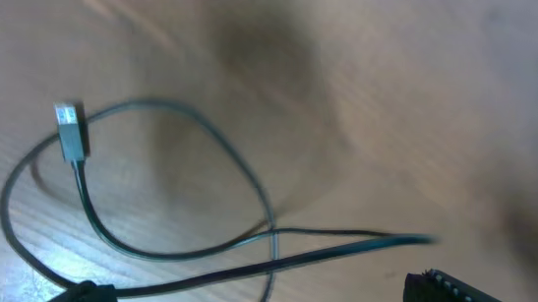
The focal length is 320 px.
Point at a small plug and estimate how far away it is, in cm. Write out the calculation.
Position in the image: (71, 113)
Edges: (68, 102), (77, 161)
Size in pixels = √((77 - 68)² + (161 - 102)²) = 60 px
Actual size ≈ 4.4 cm
Depth = focal length · actual size / size in pixels = 320 · 4.4 / 60 = 23.5 cm
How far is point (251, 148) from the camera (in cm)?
28.4
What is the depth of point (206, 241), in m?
0.269
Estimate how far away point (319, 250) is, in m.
0.304
